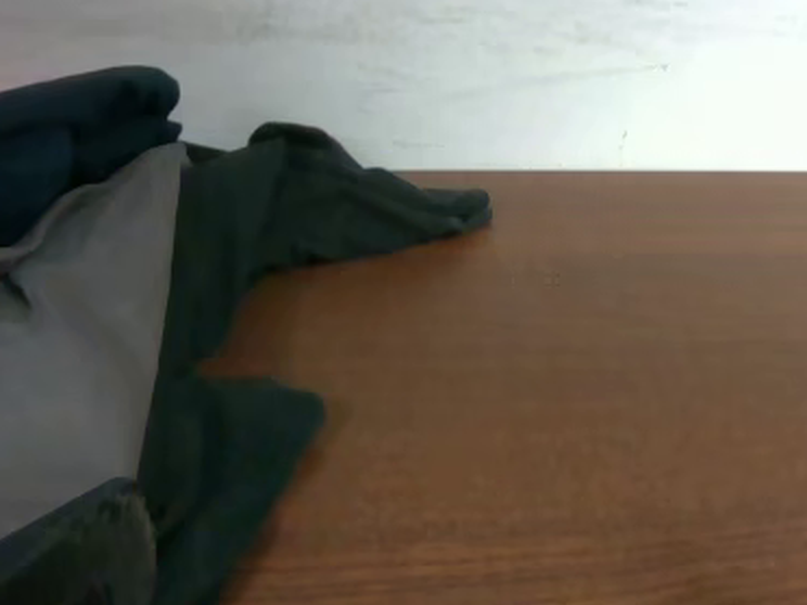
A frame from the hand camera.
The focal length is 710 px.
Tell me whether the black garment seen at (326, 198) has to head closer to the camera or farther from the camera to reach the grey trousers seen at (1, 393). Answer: closer
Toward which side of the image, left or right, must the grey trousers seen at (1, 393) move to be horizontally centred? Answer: right
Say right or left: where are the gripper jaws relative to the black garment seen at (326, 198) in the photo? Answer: right
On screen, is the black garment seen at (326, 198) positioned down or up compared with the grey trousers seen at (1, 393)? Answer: up
